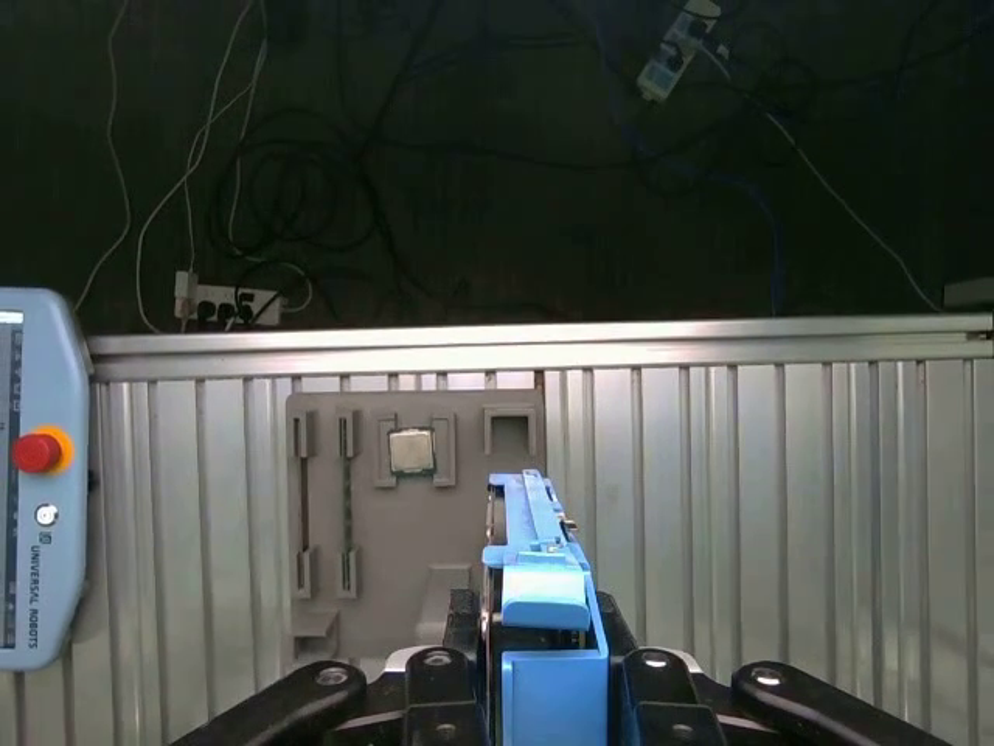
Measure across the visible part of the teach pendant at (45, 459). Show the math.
Actual size ≈ 29.1 cm
Endpoints: (45, 289), (45, 665)
Apparent size = 665 - 289 = 376 px
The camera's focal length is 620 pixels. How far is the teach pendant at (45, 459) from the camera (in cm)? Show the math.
Distance from the camera = focal length * actual size / apparent size = 620 * 29.1 / 376 = 48.0 cm
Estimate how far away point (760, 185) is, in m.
1.342
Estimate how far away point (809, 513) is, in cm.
51.1
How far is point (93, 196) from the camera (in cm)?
133.0
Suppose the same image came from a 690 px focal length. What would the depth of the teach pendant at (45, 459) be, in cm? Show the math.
Distance from the camera = focal length * actual size / apparent size = 690 * 29.1 / 376 = 53.4 cm
